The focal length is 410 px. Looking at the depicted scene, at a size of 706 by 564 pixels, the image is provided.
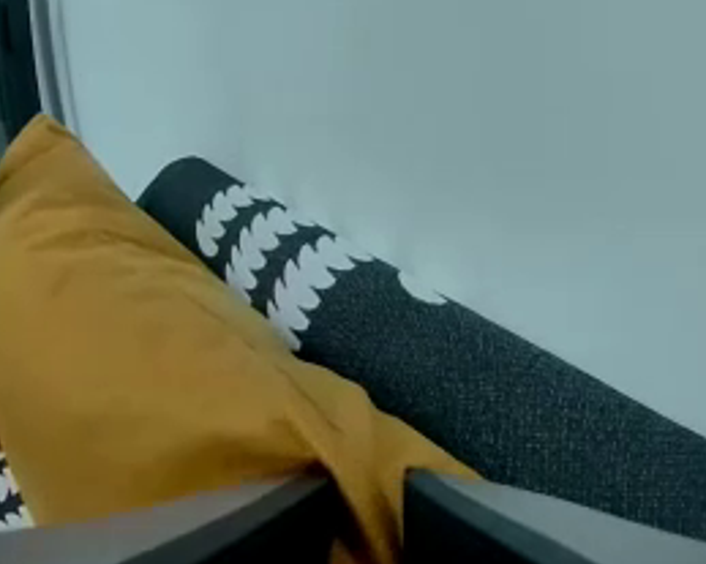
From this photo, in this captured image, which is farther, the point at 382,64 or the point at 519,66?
the point at 382,64

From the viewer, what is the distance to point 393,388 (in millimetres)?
255

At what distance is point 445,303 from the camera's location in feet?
0.898

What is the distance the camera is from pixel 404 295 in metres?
0.282

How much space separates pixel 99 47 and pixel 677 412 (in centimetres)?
95.4

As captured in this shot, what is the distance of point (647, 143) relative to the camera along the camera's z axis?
17.0 centimetres

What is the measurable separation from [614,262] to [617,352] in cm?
5.6

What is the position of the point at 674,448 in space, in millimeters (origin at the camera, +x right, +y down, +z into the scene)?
(178, 94, 185)

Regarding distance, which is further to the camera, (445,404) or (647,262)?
(445,404)

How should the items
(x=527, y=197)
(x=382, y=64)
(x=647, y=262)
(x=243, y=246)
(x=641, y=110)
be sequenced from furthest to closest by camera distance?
(x=243, y=246) → (x=382, y=64) → (x=527, y=197) → (x=647, y=262) → (x=641, y=110)

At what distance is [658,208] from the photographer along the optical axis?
17.7 centimetres

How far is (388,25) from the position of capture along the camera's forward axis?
0.246 metres

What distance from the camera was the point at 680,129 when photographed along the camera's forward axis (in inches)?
6.17

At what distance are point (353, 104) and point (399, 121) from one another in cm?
4.3

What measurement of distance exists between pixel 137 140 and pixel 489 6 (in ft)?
2.002

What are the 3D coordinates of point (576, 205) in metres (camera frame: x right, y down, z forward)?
(0.123, -0.042, 0.207)

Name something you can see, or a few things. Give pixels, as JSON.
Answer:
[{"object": "fabric", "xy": [181, 366]}]

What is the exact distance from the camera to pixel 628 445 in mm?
196
